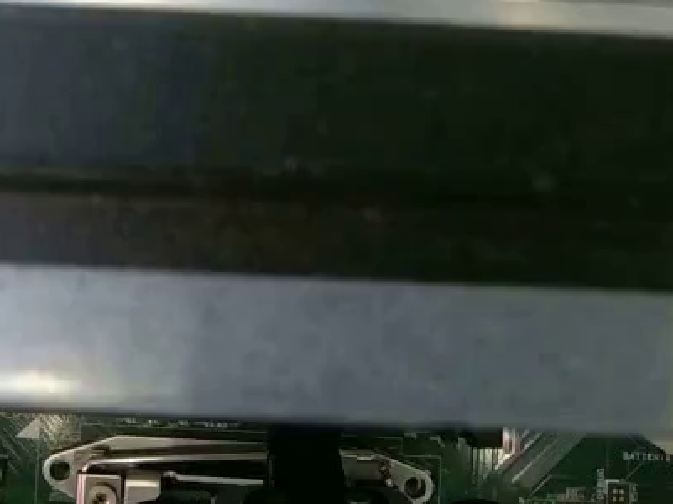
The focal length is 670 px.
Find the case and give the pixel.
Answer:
[264, 326]

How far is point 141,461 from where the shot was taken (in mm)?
173

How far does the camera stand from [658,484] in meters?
0.193

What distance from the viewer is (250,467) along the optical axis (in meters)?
0.177

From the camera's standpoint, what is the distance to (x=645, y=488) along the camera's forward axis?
0.632 feet

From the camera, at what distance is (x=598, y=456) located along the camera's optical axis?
19.1 centimetres

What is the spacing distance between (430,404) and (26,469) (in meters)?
0.120

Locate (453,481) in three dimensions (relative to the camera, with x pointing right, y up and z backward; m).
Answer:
(0.031, -0.060, -0.186)

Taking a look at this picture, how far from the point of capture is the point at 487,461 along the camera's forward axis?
187 mm

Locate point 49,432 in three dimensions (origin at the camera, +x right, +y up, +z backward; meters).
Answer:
(-0.076, -0.048, -0.172)

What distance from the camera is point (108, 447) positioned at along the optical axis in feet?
0.568

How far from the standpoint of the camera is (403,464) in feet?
0.602
